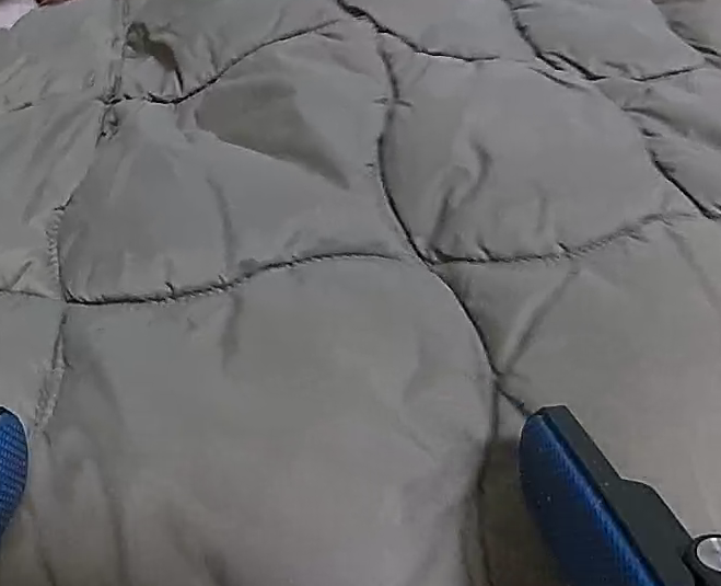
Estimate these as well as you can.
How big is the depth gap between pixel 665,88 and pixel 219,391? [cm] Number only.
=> 10.6
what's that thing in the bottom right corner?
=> it's a blue and black gripper finger with a round silver fastener.
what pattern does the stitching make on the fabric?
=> the stitching makes wavy, curving lines that cross to form big rounded quilted sections.
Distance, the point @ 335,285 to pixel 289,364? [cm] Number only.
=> 2.4
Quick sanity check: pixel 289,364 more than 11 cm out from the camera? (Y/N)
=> Y
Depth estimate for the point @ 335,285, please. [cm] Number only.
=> 15.3
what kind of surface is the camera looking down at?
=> it's a soft, wrinkled grey fabric that looks padded.
